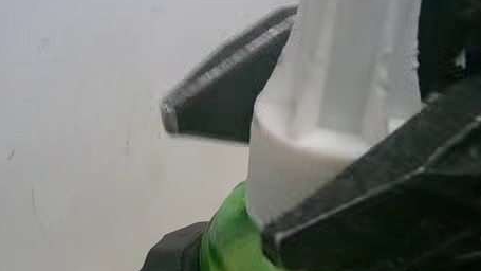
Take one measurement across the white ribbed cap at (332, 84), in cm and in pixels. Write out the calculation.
True span: about 2.3 cm
Edge pixels: (269, 80), (419, 91)
Span in the image = sqrt((419 - 269)^2 + (91 - 80)^2) = 150 px
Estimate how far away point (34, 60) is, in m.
0.198
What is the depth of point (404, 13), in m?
0.057
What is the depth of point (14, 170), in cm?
20.0
